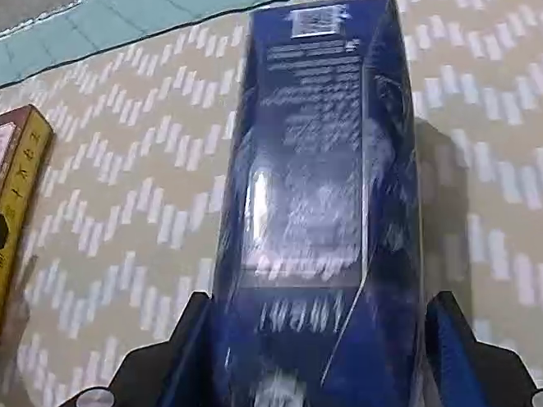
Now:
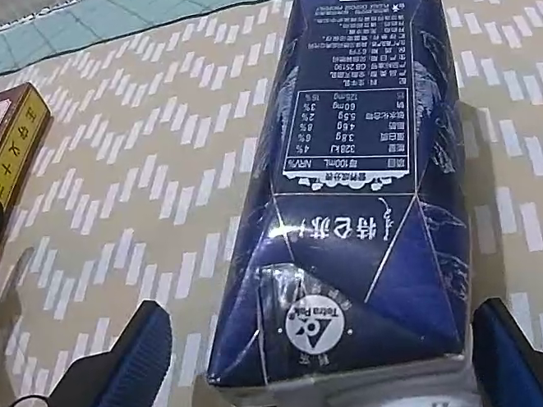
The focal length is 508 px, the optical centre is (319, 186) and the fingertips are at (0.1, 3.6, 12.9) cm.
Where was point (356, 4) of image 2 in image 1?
[309, 42]
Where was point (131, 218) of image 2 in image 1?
[132, 241]
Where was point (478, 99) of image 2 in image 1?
[454, 120]
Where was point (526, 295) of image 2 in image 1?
[488, 322]
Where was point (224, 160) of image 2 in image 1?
[215, 184]
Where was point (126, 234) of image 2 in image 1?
[128, 256]
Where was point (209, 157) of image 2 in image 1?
[201, 181]
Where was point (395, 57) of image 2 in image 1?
[348, 114]
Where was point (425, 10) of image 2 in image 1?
[382, 45]
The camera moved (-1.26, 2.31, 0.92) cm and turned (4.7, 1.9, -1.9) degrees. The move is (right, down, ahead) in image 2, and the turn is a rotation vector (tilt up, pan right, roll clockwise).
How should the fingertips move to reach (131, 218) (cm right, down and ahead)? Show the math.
Match in image 1: (132, 241)
Lens distortion: small
Without the rotation = (132, 241) rotated by (-4.7, -1.9, 1.9) degrees = (108, 278)
Disparity in y = 278 − 218 = 60 px
Pixels from centre = 278 − 186 = 92 px
Depth = (focal length × move down − pixels from centre × move ahead) ÷ disparity = (508 × 2.31 − 92 × 0.92) ÷ 60 = (1173.48 − 84.64) ÷ 60 = 1088.84 ÷ 60 = 18.1 cm
Right of the camera ≈ -7.1 cm
Down from the camera ≈ 1.2 cm
From the fingertips = (right, down, depth) − fingertips = (-7.1, 1.2, 18.1) − (0.1, 3.6, 12.9) = (-7.2, -2.4, 5.2) cm
Between the fingers? no
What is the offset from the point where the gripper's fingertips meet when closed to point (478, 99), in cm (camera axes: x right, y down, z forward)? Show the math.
Match in image 1: (454, 120)
Lens distortion: small
Without the rotation = (454, 120) rotated by (-4.7, -1.9, 1.9) degrees = (437, 167)
Disparity in y = 167 − 99 = 68 px
Pixels from centre = 167 − 186 = -19 px
Depth = (focal length × move down − pixels from centre × move ahead) ÷ disparity = (508 × 2.31 − (-19) × 0.92) ÷ 68 = (1173.48 − (-17.48)) ÷ 68 = 1190.96 ÷ 68 = 17.5 cm
Right of the camera ≈ 5.7 cm
Down from the camera ≈ -3.1 cm
From the fingertips = (right, down, depth) − fingertips = (5.7, -3.1, 17.5) − (0.1, 3.6, 12.9) = (5.6, -6.7, 4.6) cm
Between the fingers? no
